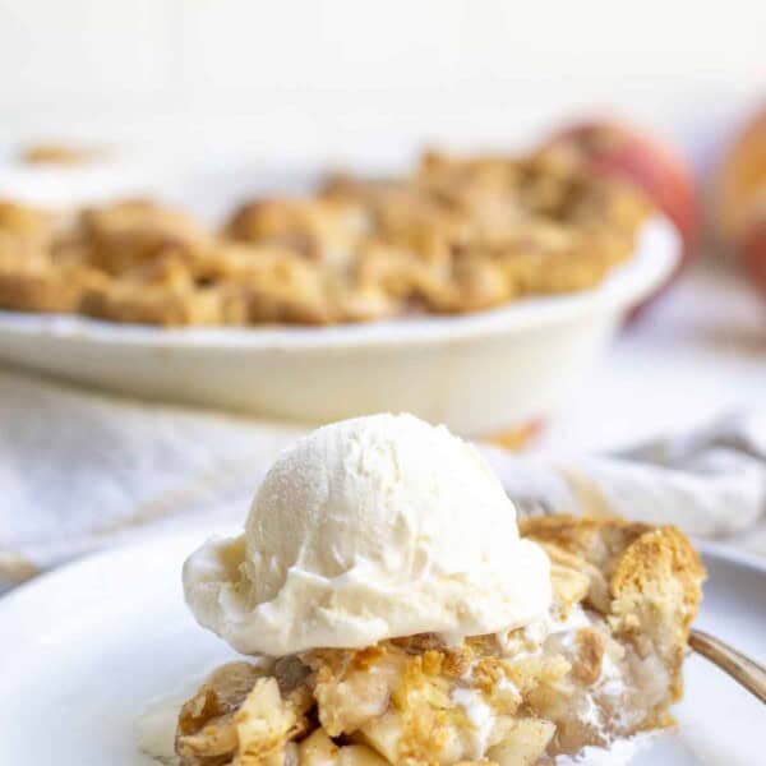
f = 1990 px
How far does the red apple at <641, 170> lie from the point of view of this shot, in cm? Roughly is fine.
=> 76 cm
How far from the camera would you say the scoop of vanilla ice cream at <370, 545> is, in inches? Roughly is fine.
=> 14 in
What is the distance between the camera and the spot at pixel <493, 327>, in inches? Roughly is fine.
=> 21 in
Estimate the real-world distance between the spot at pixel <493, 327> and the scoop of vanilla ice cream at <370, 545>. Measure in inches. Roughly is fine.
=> 7 in
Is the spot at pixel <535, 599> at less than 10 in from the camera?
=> no
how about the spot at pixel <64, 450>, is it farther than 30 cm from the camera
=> yes
